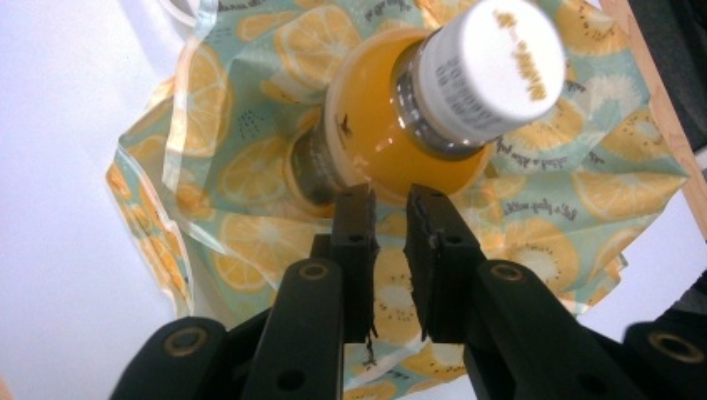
[request] From where the camera stands, is the cloth at (x=250, y=157) or the bottle at (x=392, y=142) closer?
[reply] bottle
[request] Calculate the distance from the bottle at (x=392, y=142) to the cloth at (x=250, y=157). (in cm) Leave out the unit.
[reply] 12.9
[request] If I drew a straight line from the spot at (x=431, y=207) to the spot at (x=572, y=160), how long would it be (cm)? Leave out the unit.
[reply] 15.7
[request] Could you check if the spot at (x=577, y=249) is closer to the camera than 14 cm?
[reply] No
